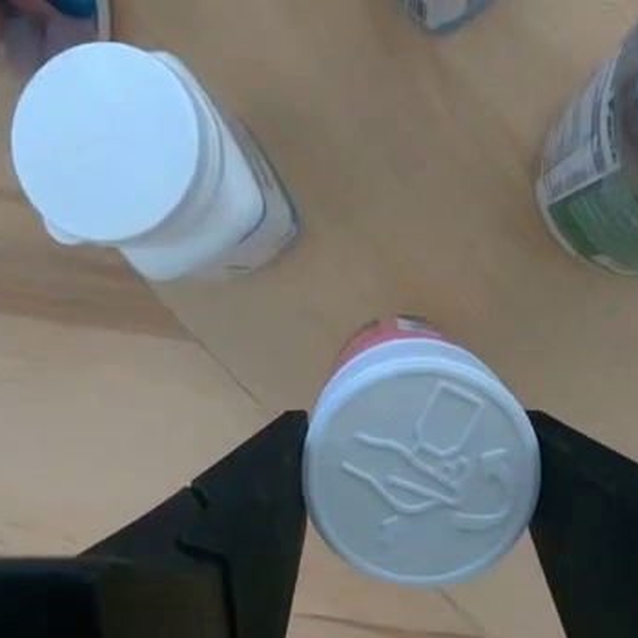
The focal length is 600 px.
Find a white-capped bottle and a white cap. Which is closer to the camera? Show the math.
White-capped bottle: at (146, 175), depth ≈ 11.8 cm
White cap: at (423, 443), depth ≈ 9.4 cm
Compare the depths: 9.4 < 11.8
Answer: white cap
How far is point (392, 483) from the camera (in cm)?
9.4
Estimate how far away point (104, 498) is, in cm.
26.1
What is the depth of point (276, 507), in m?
0.078
